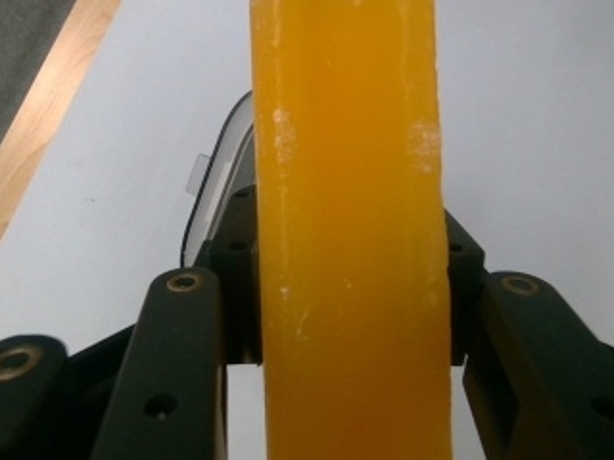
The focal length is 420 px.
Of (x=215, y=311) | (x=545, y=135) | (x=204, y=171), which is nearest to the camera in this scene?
(x=215, y=311)

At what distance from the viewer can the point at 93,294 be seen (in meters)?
0.270

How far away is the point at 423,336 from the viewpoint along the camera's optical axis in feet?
0.249

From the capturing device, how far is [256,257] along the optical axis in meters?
0.084

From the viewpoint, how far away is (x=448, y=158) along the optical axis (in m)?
0.243

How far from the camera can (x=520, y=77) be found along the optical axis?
244 mm

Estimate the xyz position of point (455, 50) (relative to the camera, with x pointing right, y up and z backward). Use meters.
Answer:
(0.091, 0.110, -0.255)

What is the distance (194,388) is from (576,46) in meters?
0.285

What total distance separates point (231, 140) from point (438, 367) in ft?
0.536

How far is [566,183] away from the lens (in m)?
0.229

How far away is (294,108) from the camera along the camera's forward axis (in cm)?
7.6

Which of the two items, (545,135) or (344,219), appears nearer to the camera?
(344,219)

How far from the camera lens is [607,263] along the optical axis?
0.717ft

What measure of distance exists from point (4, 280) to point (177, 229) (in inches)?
5.25

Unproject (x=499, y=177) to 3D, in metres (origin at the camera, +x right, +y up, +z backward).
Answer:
(0.109, 0.030, -0.235)

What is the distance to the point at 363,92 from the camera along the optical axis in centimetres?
7.6

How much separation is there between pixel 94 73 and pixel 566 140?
31.9 cm

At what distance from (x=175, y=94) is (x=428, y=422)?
0.902 feet

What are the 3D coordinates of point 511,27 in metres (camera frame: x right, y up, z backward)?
(0.124, 0.123, -0.251)

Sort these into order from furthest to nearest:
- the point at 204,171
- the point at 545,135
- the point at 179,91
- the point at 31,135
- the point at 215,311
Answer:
the point at 31,135 → the point at 179,91 → the point at 545,135 → the point at 204,171 → the point at 215,311

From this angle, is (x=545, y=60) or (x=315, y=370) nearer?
(x=315, y=370)

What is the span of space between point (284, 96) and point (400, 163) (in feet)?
0.080

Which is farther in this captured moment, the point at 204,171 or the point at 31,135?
the point at 31,135
